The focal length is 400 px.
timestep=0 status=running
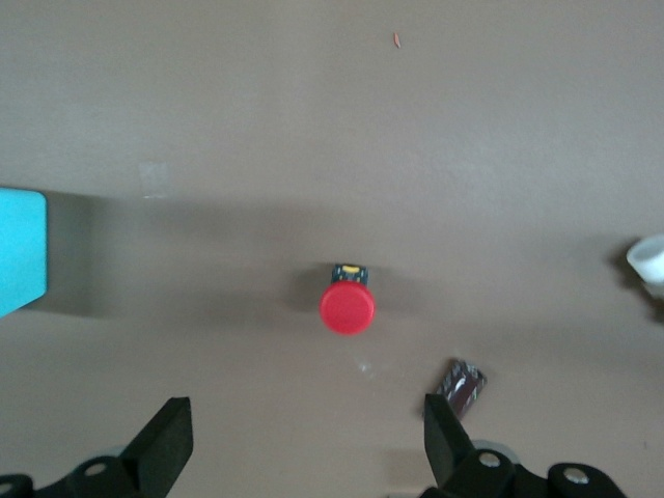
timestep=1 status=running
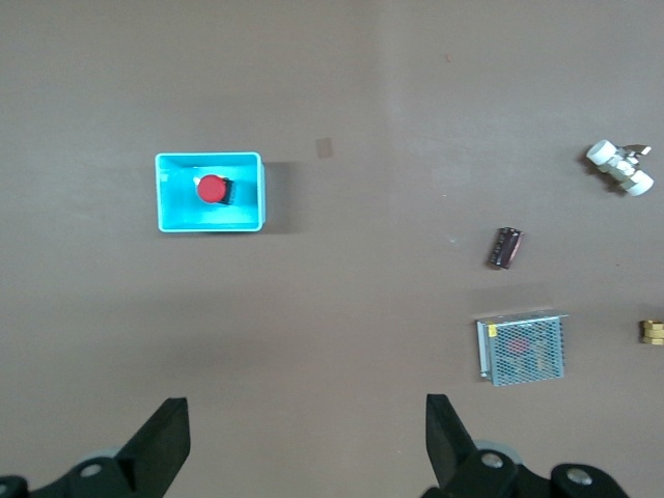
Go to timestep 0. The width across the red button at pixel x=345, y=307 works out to 3.8 cm.
